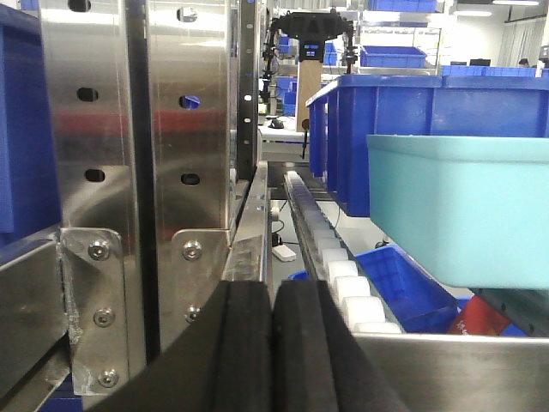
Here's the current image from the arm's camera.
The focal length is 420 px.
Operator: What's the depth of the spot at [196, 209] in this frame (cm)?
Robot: 27.6 cm
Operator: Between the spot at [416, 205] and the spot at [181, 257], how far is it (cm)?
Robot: 20.4 cm
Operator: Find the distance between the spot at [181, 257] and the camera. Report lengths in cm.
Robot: 28.6 cm
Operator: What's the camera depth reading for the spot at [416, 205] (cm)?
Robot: 36.4 cm
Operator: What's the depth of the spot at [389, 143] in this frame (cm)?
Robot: 44.6 cm
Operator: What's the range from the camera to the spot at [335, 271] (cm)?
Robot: 33.5 cm
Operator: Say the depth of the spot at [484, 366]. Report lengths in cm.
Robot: 22.2 cm
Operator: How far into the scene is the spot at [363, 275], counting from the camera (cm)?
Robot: 33.0 cm
